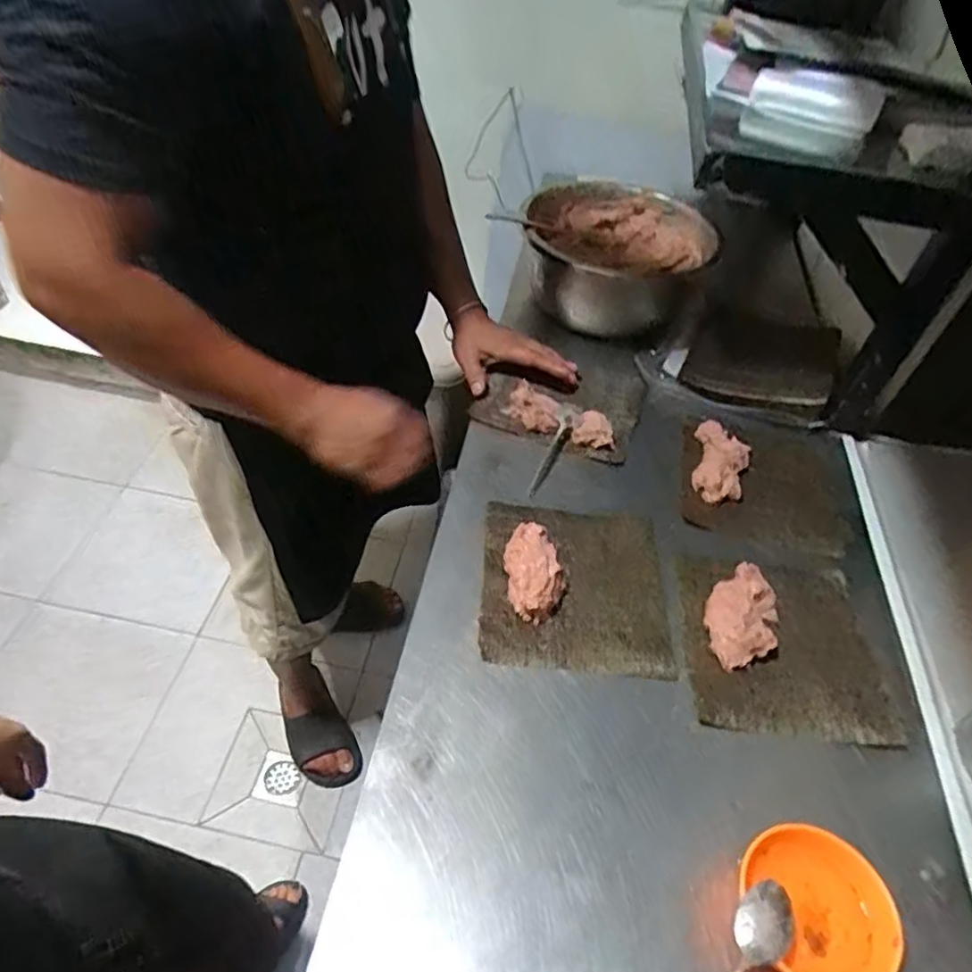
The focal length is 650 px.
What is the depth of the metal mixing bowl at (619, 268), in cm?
98.0
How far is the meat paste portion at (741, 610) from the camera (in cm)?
64.3
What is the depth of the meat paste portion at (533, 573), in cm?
65.5
